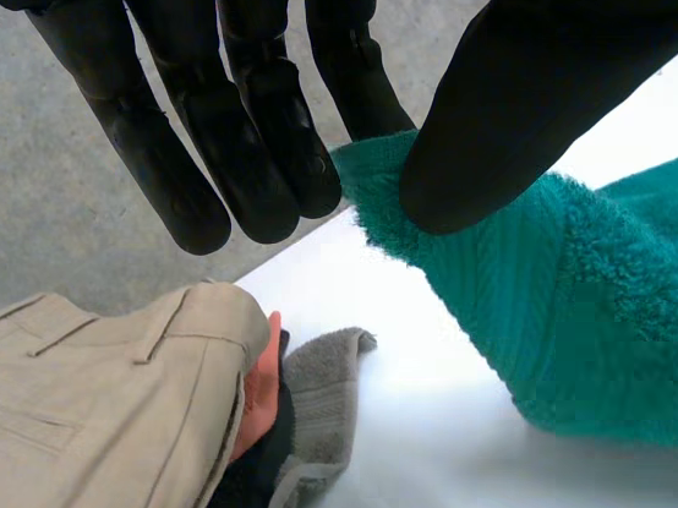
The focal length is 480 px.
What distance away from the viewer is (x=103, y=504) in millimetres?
199

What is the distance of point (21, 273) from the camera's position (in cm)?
52.4

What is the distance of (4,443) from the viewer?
23.5 centimetres

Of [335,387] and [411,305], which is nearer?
[335,387]

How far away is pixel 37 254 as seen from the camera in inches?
20.73

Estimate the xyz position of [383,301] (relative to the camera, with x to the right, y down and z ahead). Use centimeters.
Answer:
(3.9, 4.2, 42.9)

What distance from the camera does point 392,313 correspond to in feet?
1.34

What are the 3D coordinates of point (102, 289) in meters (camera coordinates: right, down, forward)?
(-0.285, 0.043, 0.566)

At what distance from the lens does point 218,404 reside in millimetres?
239

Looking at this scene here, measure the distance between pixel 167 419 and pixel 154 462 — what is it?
0.073 feet

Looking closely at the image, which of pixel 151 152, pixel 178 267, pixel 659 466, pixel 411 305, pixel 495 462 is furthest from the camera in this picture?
pixel 178 267

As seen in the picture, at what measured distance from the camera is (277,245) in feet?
2.13

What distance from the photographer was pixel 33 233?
520mm

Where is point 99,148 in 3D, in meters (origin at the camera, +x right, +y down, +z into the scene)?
(-0.270, -0.119, 0.530)

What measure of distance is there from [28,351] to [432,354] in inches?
11.25

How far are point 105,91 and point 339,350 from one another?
0.877 feet

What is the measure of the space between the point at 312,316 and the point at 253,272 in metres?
0.20

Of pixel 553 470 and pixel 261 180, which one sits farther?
pixel 553 470

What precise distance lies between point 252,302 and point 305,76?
0.42m

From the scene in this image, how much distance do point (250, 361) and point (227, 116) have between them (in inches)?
7.19

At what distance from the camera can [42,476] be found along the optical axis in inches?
8.40

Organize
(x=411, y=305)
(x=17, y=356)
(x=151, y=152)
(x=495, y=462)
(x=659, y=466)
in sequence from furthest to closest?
(x=411, y=305) > (x=17, y=356) > (x=495, y=462) > (x=659, y=466) > (x=151, y=152)

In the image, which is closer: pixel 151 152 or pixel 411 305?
pixel 151 152
